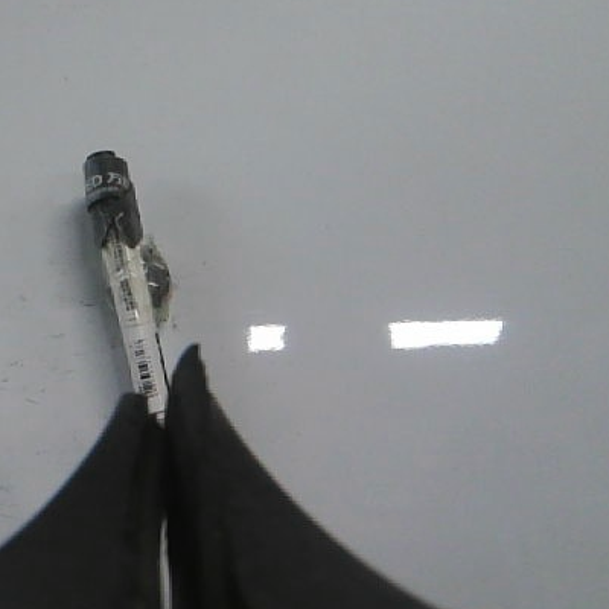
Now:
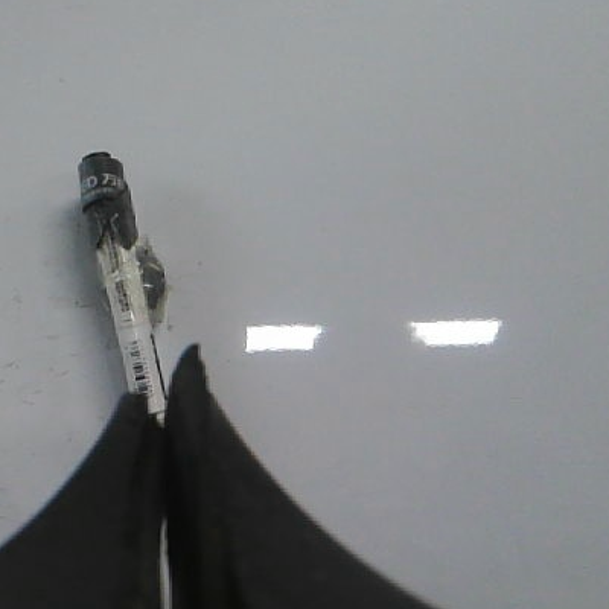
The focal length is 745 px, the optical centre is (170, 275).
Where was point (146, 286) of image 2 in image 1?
[151, 285]
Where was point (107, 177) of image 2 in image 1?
[112, 176]
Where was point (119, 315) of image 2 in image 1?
[124, 314]
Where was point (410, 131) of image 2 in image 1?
[414, 132]
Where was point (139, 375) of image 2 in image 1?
[144, 374]
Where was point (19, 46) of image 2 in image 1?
[23, 45]
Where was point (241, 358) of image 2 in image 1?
[245, 357]
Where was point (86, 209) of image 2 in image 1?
[90, 208]
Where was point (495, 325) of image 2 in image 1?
[499, 325]
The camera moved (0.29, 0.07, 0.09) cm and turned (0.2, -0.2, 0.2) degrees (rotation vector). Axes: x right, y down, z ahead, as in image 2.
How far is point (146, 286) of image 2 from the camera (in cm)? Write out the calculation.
Same point in image 1: (151, 285)
Lens distortion: small
With the camera's turn undone = (151, 285) rotated by (-0.2, 0.2, -0.2) degrees = (154, 288)
Parallax in x = 154 - 146 = 8 px, too small to triangulate
Depth by eye ≈ 31.1 cm
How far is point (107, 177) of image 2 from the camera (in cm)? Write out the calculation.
Same point in image 1: (112, 176)
Lens distortion: small
With the camera's turn undone = (112, 176) rotated by (-0.2, 0.2, -0.2) degrees = (114, 179)
Parallax in x = 114 - 107 = 7 px, too small to triangulate
Depth by eye ≈ 30.0 cm
